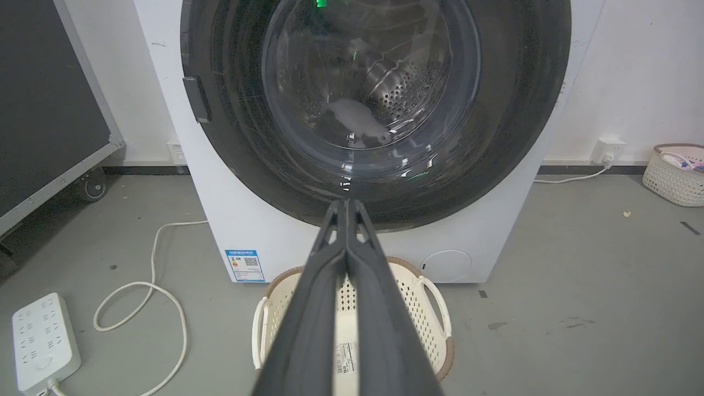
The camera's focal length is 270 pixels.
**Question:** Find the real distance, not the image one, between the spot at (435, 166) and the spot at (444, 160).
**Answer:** 0.017 metres

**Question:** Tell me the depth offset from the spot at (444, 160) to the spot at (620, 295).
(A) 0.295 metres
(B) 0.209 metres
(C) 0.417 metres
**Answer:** B

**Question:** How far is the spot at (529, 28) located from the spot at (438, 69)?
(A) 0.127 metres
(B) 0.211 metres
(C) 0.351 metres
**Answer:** A

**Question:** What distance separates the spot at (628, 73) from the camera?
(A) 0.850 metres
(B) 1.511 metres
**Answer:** A

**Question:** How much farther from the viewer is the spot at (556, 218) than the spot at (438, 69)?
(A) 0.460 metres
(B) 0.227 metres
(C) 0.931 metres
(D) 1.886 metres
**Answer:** A

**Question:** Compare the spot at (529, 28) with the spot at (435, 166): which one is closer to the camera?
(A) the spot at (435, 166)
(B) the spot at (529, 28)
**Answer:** B

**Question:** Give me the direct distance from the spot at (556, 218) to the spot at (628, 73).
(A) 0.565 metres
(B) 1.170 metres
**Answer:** A

